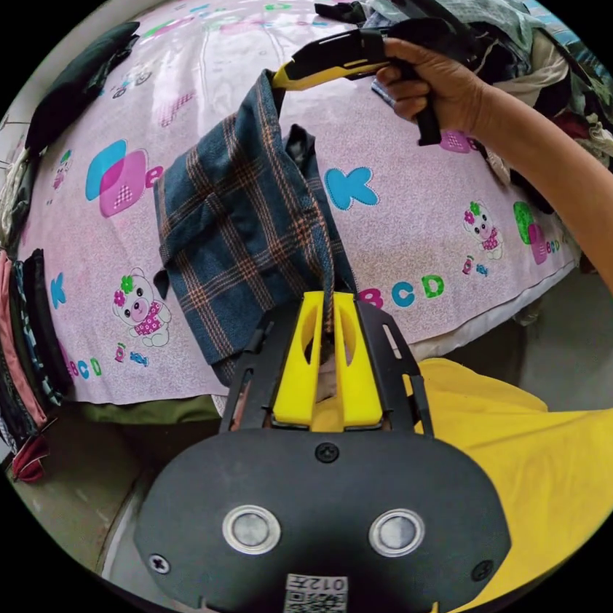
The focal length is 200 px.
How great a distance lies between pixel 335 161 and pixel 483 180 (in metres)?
0.480

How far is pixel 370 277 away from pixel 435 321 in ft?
0.644

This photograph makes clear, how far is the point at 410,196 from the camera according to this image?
390 mm

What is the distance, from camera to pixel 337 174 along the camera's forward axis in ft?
1.208

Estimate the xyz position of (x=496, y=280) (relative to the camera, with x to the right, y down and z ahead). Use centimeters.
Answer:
(54.1, -6.9, 42.3)

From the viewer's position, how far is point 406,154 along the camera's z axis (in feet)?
1.236

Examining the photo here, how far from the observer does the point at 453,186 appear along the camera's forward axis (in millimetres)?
392

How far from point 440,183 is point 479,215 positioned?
0.156m

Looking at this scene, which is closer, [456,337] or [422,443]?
[422,443]

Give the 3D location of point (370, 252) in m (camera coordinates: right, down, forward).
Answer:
(0.131, -0.110, 0.393)

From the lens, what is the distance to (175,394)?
412 mm

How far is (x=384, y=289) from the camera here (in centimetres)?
40.3

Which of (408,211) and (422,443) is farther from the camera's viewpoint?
(408,211)

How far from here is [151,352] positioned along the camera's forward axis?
39.6 cm

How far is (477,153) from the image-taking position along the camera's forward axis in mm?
380

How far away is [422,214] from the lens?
0.395 metres

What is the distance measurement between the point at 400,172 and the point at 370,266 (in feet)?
0.806

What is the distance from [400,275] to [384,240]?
82mm

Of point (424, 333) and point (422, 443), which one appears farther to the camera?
point (424, 333)

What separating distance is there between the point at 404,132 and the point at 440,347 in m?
0.567

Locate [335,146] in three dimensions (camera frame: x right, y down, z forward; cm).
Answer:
(5.7, -35.1, 36.3)
